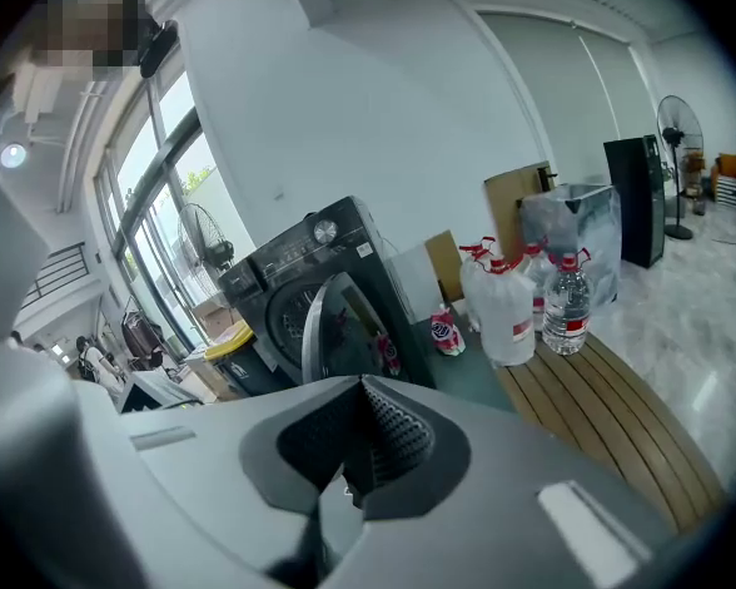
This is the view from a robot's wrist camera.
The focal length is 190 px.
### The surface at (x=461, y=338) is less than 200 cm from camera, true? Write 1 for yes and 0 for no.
1

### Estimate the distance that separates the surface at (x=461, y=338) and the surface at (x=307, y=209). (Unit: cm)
125.9

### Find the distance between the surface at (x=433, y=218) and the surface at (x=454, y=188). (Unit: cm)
25.2

